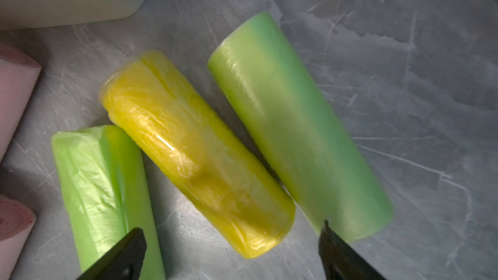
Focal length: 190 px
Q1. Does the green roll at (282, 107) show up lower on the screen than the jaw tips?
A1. No.

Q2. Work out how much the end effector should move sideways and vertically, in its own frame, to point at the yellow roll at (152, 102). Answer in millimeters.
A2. Shift 45 millimeters to the left and 53 millimeters up.

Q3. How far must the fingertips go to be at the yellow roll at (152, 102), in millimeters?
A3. approx 80 millimeters

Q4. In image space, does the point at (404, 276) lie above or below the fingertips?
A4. The point at (404, 276) appears below the fingertips in the shot.

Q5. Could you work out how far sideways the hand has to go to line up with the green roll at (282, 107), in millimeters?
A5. Estimate: 28 millimeters to the right.

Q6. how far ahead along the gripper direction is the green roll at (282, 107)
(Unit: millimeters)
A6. It's 37 millimeters.

